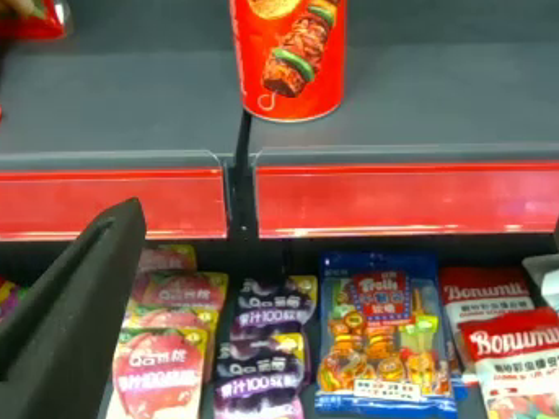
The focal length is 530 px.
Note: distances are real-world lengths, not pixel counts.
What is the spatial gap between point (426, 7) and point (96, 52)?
267mm

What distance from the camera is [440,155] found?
0.290 m

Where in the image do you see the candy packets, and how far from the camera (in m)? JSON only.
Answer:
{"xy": [388, 341], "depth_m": 0.634}

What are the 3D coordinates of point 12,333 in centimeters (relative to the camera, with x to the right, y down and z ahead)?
(-4.3, 2.0, 8.8)

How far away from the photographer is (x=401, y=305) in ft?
2.185

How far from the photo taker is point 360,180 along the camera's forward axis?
11.47 inches

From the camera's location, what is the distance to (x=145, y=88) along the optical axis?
370 mm

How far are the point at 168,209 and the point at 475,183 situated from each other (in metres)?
0.170

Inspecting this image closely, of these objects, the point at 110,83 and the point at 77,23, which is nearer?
the point at 110,83

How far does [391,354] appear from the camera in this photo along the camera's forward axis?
621mm

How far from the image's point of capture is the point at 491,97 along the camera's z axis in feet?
1.107

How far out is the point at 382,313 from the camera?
25.93 inches

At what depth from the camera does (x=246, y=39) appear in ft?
1.002

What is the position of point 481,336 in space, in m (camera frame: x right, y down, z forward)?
(0.244, 0.153, 0.621)

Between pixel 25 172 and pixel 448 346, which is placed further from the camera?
pixel 448 346

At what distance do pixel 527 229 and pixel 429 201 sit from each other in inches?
2.30

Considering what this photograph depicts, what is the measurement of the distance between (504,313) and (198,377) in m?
0.384
